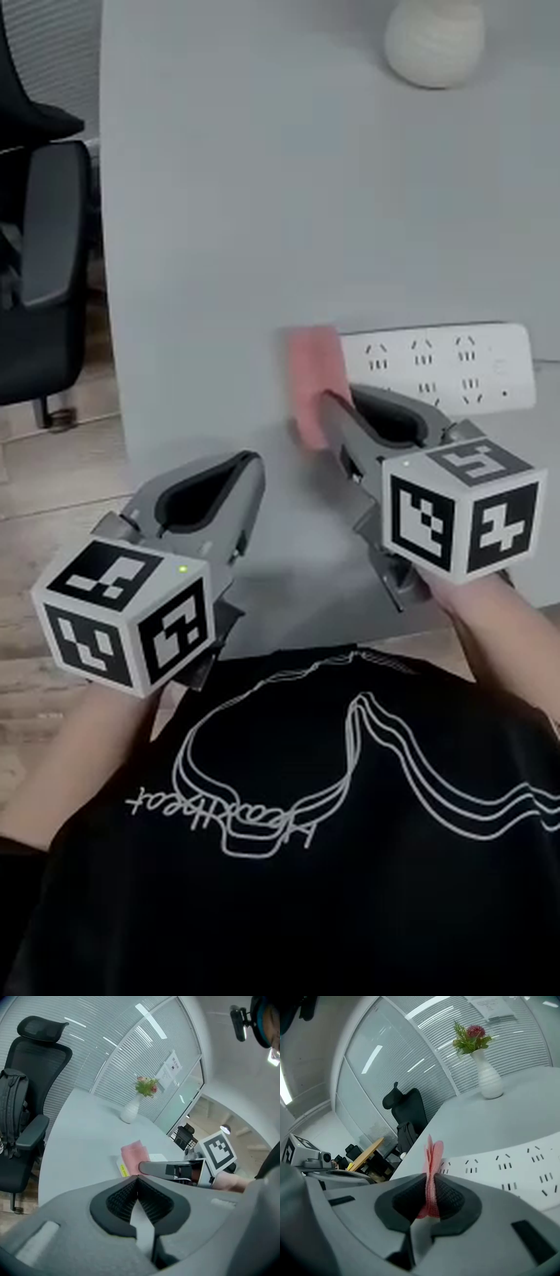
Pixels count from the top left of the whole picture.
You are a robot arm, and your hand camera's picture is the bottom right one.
(1) Farther one, the cloth at pixel column 432, row 1173 or point column 466, row 1061? Answer in a sentence.
Solution: Of the cloth at pixel column 432, row 1173 and point column 466, row 1061, the one sitting further away is point column 466, row 1061.
(2) Looking at this photo, is point column 367, row 1069 or point column 408, row 1093 farther from where the picture was taken? Answer in a sentence.
Solution: Between point column 367, row 1069 and point column 408, row 1093, the greater distance from the camera belongs to point column 367, row 1069.
(3) Looking at this photo, would you say point column 368, row 1137 is nearer to the camera than point column 448, row 1109?
Solution: No.
(4) Tell me the depth offset from point column 476, row 1105 to point column 413, row 1104. I need it in mm. Answer in a sentence.
Solution: Taking point column 476, row 1105 as the reference, point column 413, row 1104 is farther away by 460 mm.
(5) If you measured straight from the cloth at pixel column 432, row 1173 to point column 413, row 1104 with a ruler, what would you get? I need it in mm. Answer in a sentence.
Solution: The cloth at pixel column 432, row 1173 and point column 413, row 1104 sit about 738 mm from each other.
(6) I'm wondering how far point column 367, row 1069 is from point column 448, row 1109. I need it in mm. Answer in a sentence.
Solution: The vector from point column 448, row 1109 to point column 367, row 1069 has a length of 1252 mm.
